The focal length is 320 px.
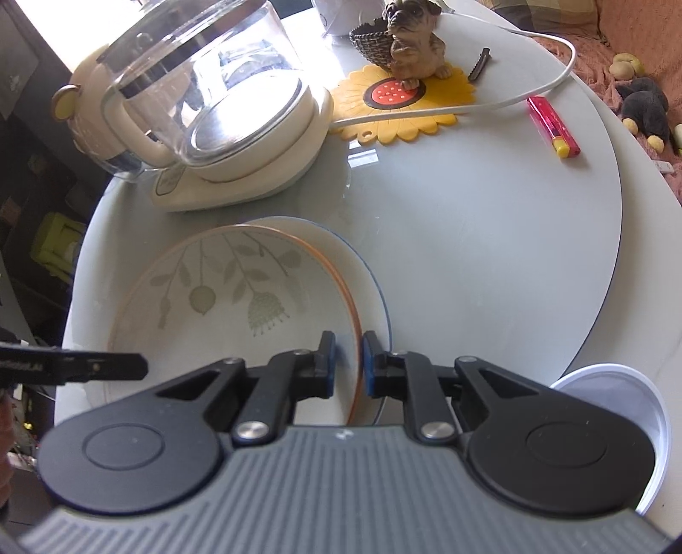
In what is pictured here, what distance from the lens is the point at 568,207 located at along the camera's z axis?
0.194m

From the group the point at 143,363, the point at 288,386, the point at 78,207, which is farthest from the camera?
the point at 78,207

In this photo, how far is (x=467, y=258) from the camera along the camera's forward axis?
0.206 meters

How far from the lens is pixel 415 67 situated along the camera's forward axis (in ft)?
0.936

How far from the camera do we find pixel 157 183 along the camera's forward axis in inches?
13.06

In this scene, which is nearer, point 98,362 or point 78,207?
point 98,362

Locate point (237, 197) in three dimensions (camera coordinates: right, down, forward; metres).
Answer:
(-0.099, -0.062, 0.274)

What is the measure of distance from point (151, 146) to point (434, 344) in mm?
338

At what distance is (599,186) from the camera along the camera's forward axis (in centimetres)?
19.2

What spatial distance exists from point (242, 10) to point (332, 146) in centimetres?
16.2

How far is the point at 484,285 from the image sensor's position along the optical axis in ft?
0.633

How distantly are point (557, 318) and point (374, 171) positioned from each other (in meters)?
0.189

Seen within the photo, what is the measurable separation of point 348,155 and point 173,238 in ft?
0.705

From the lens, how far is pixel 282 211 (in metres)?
0.281

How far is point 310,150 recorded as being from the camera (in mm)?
267

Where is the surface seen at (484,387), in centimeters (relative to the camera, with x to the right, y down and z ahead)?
(3.6, 3.1, 7.1)

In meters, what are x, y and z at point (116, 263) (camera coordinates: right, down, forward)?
(-0.314, -0.002, 0.353)

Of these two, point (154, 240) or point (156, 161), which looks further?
point (154, 240)

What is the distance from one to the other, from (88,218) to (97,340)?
1835 millimetres

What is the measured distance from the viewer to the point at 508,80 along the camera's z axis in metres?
0.278

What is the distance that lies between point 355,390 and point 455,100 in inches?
11.41

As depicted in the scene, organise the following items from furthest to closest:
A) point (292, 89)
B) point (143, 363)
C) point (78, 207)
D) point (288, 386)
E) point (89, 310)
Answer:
point (78, 207), point (89, 310), point (292, 89), point (143, 363), point (288, 386)

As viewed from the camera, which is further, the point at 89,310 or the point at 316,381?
the point at 89,310
